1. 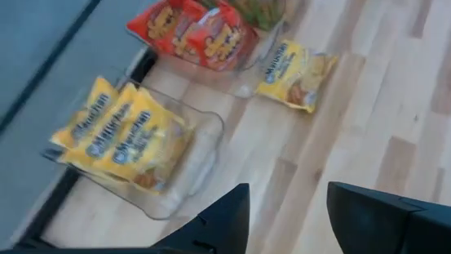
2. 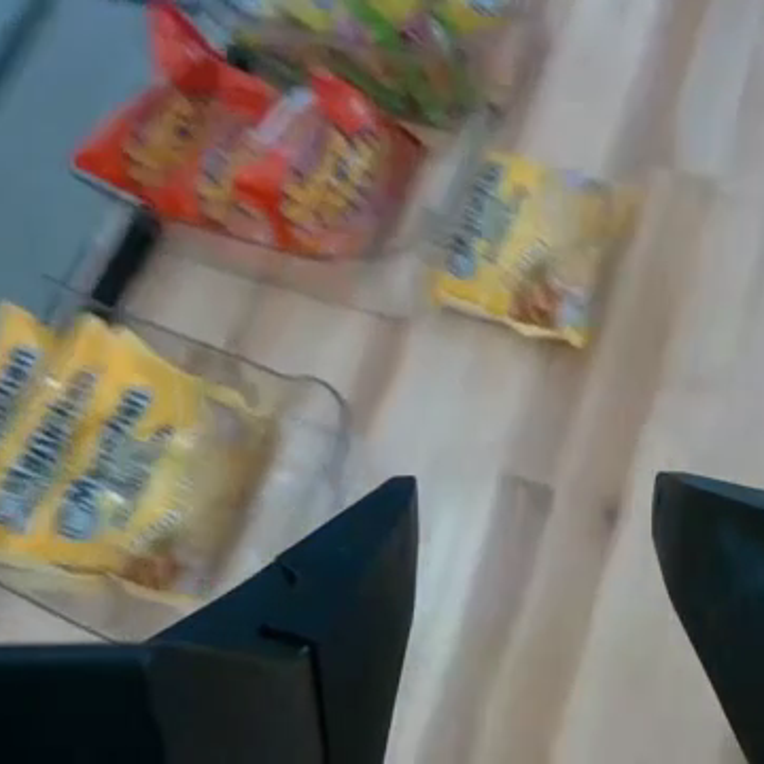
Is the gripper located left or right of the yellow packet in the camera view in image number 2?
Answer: left
